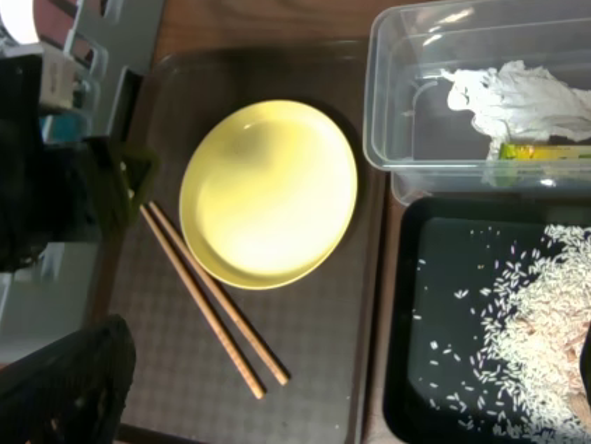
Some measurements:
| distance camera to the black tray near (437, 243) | 15.5 inches |
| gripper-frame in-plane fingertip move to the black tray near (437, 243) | 2.9 inches right and 5.3 inches down |
